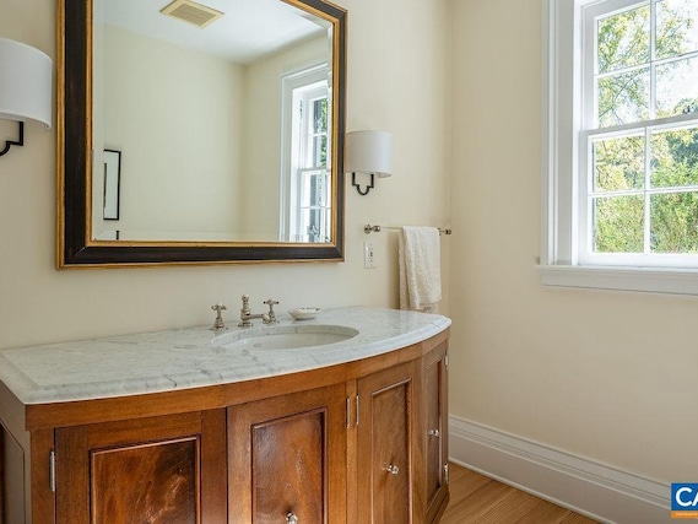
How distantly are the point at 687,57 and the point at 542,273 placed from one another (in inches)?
41.0

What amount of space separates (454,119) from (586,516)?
204cm

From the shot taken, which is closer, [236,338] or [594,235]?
[236,338]

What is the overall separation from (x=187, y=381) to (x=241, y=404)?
140mm

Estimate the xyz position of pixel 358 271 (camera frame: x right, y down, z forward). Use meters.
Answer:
(0.05, 0.04, 2.15)

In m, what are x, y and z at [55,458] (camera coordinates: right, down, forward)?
(-0.56, 0.38, 0.93)

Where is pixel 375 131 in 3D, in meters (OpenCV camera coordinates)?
(0.11, -0.55, 1.99)

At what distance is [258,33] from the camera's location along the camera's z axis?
5.83 ft

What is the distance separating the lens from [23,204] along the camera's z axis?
1.29 m

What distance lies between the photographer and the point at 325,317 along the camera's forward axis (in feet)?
5.95

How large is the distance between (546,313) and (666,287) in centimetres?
53

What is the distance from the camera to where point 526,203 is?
2285mm

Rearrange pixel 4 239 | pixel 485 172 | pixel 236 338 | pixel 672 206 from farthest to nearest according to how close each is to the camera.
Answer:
pixel 485 172, pixel 672 206, pixel 236 338, pixel 4 239

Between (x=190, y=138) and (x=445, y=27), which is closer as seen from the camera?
(x=190, y=138)

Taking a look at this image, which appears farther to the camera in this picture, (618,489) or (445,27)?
(445,27)

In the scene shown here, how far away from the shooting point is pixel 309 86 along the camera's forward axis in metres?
1.94

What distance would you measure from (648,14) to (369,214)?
1.46m

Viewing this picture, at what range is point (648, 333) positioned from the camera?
75.3 inches

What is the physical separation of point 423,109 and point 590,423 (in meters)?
1.71

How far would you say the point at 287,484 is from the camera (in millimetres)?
1179

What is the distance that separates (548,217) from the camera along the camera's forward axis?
218 centimetres

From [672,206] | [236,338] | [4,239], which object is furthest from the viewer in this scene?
[672,206]

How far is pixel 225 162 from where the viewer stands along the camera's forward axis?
5.59 feet
